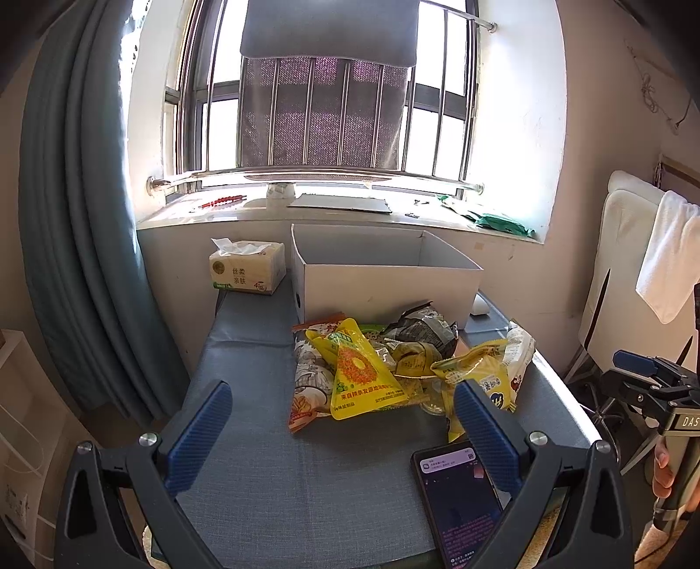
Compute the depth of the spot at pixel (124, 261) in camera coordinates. about 16.7 in
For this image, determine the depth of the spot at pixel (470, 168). about 40.3 in
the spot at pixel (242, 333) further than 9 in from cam yes
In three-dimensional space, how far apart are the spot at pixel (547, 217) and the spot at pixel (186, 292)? about 42.2 in
